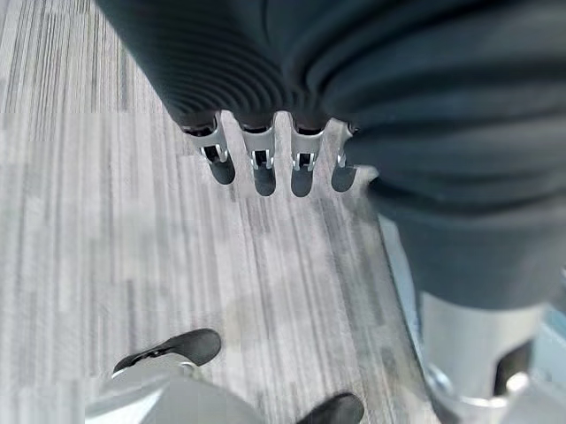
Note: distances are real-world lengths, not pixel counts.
point column 171, row 255 to point column 322, row 193 straight line - 353 mm
point column 12, row 63 distance from viewpoint - 609 mm
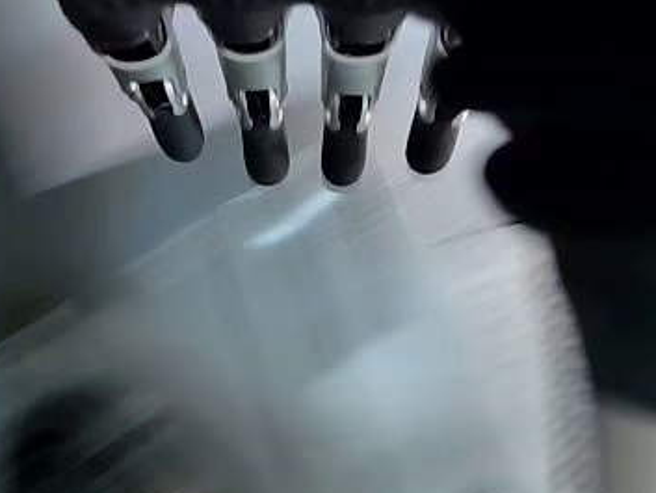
point column 372, row 348 to point column 493, row 110 straight line - 268 mm
point column 493, row 110 distance from viewpoint - 71 mm
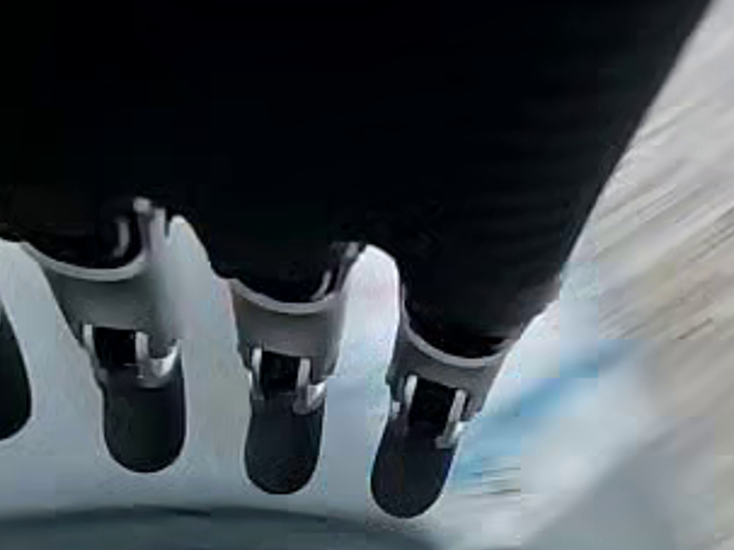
point column 44, row 546 to point column 502, row 221 straight line - 168 mm
point column 226, row 214 distance from viewpoint - 66 mm
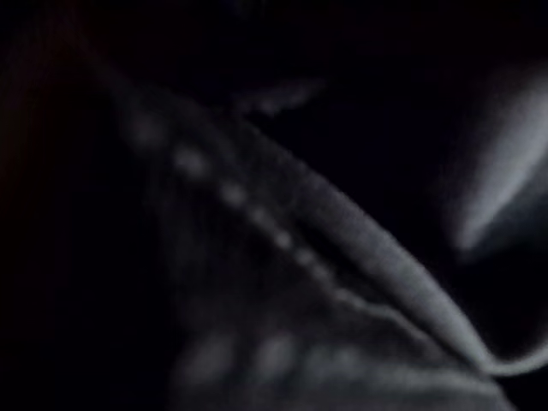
point column 161, row 193 to point column 84, row 42 straight line - 28 mm
point column 319, row 359 distance from viewpoint - 39 mm
